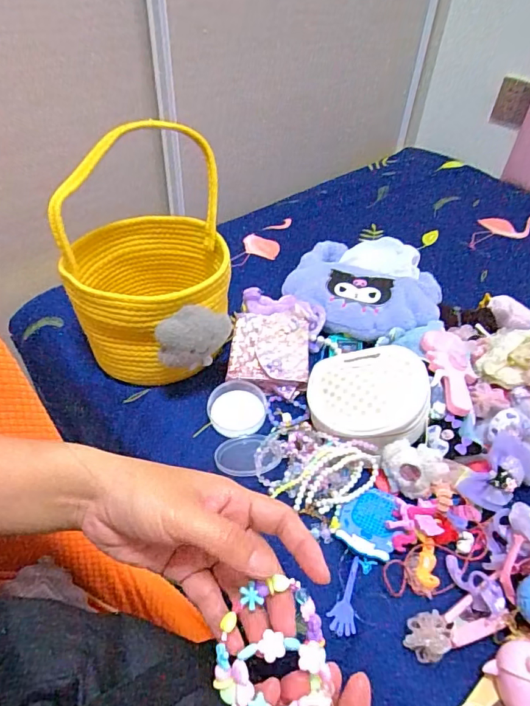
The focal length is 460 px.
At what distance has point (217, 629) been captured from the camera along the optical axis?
255 mm

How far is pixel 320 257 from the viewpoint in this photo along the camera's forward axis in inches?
34.08

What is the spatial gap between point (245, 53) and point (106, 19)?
10.80 inches

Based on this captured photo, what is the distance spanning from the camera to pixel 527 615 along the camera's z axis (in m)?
0.442

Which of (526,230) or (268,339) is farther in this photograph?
(526,230)

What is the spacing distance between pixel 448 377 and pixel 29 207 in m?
0.775

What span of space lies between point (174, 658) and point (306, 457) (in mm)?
263

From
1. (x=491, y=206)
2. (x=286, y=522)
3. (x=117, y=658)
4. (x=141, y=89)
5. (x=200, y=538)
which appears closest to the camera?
(x=200, y=538)

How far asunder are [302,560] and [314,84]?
40.78 inches

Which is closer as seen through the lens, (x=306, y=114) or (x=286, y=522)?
(x=286, y=522)

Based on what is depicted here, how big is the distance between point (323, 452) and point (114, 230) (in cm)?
47.0

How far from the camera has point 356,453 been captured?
1.854 feet

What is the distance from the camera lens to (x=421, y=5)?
3.335ft

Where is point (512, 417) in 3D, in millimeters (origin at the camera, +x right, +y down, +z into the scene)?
(297, 78, 556)

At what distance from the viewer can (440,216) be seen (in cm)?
105.7

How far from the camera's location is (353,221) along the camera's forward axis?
1.048 m

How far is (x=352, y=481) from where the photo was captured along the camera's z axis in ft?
1.863

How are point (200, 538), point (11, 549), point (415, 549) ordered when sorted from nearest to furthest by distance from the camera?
point (200, 538)
point (11, 549)
point (415, 549)

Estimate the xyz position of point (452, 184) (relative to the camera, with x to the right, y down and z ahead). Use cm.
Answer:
(45.0, -40.3, 110.5)

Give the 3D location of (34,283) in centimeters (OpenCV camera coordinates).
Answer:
(-42.4, -12.7, 84.8)

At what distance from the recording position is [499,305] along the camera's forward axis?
2.491 feet

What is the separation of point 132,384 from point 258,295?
0.240 meters

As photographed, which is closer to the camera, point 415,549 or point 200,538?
point 200,538
